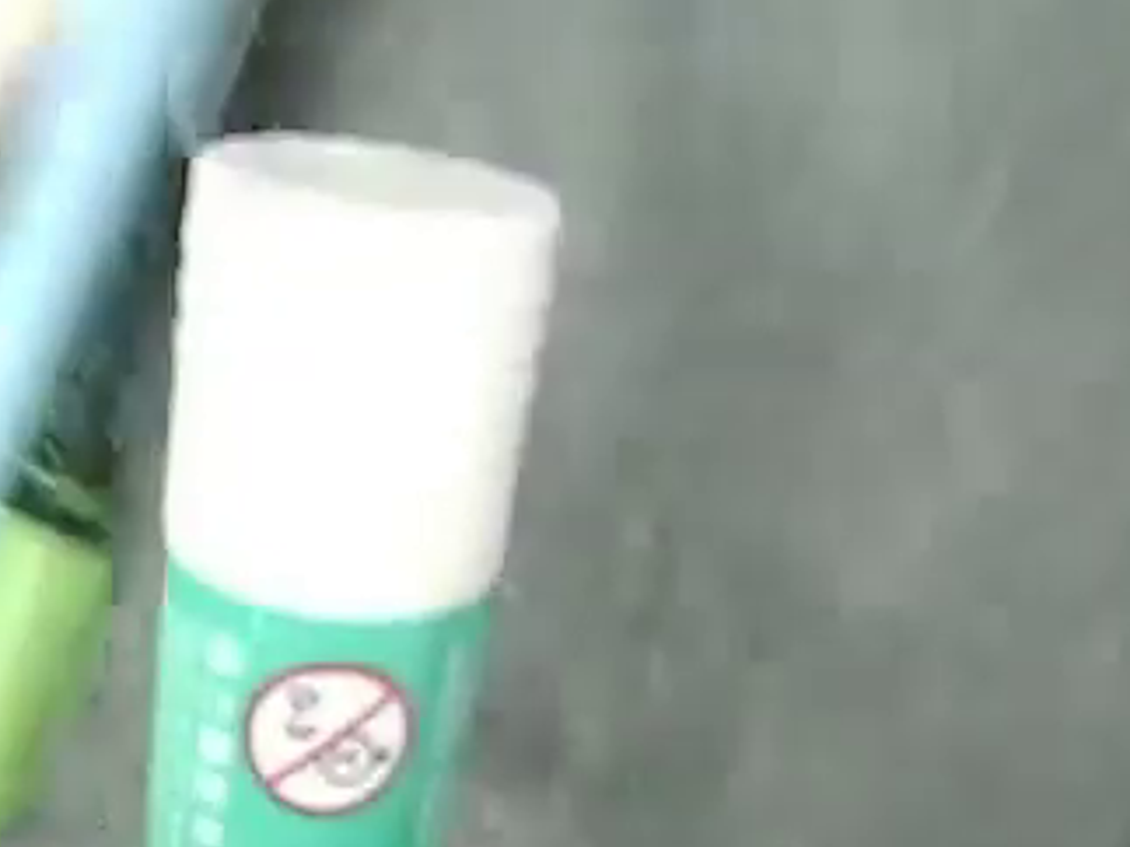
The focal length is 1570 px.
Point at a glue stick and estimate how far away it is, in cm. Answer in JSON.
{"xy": [362, 278], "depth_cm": 8.6}
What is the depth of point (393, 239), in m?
0.085
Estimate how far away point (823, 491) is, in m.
0.183
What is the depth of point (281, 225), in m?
0.086
